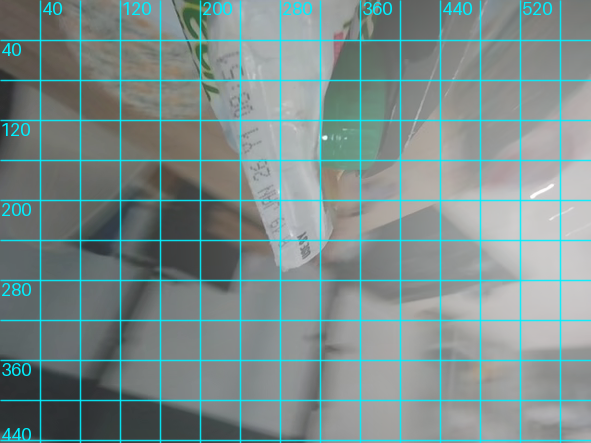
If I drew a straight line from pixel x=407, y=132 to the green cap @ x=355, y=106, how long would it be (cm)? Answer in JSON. {"value_cm": 1.9}
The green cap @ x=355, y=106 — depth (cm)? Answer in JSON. {"value_cm": 6.9}
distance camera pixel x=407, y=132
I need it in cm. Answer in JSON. {"value_cm": 8.2}
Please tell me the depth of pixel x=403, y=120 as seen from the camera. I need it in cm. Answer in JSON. {"value_cm": 8.1}
